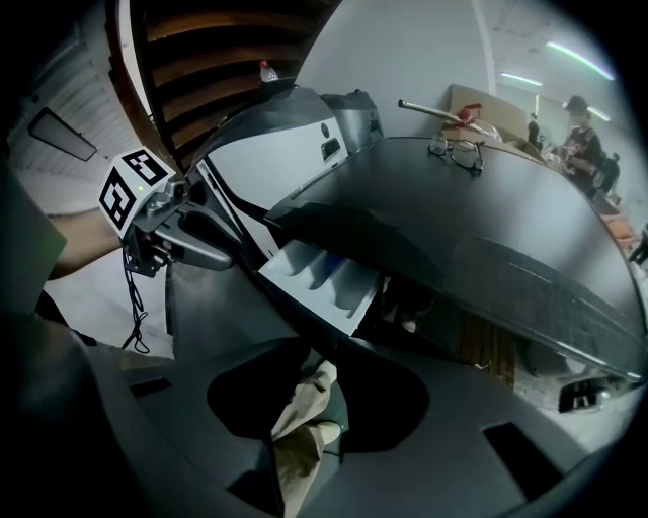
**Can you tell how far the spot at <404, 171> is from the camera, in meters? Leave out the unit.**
0.215

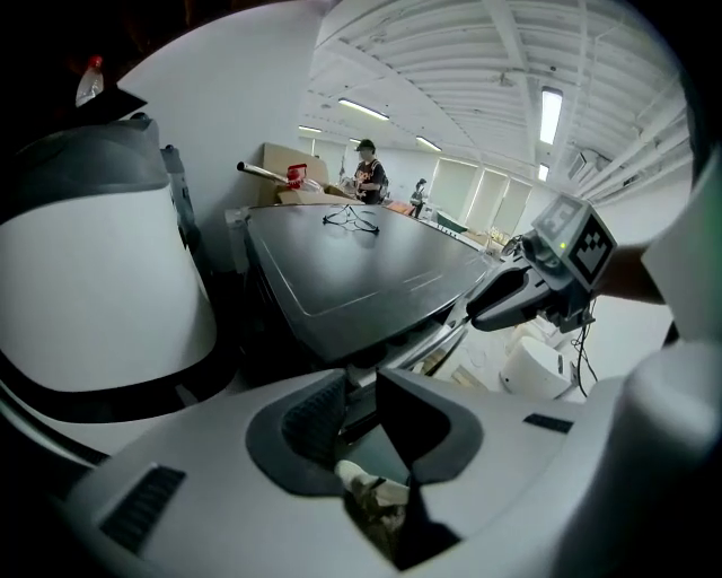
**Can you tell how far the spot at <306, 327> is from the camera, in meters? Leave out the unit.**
0.149

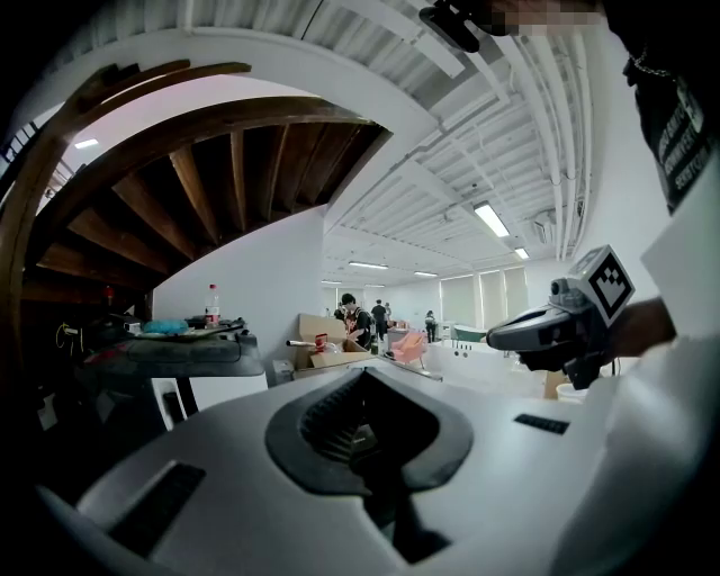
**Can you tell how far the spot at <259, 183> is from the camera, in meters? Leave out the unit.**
1.032

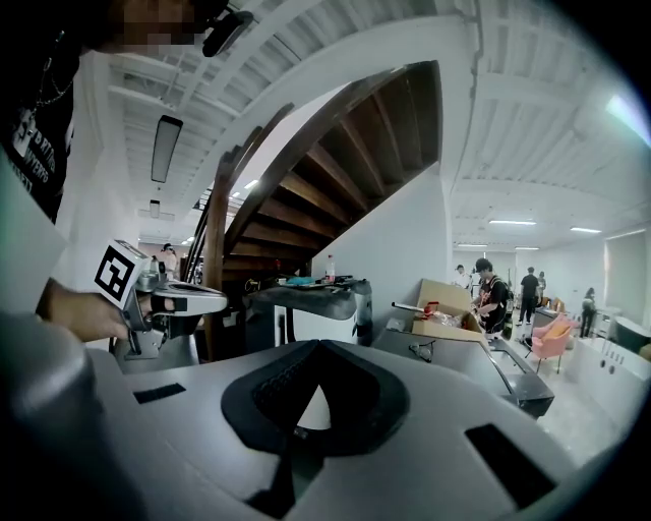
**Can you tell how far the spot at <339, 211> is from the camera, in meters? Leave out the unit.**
1.661

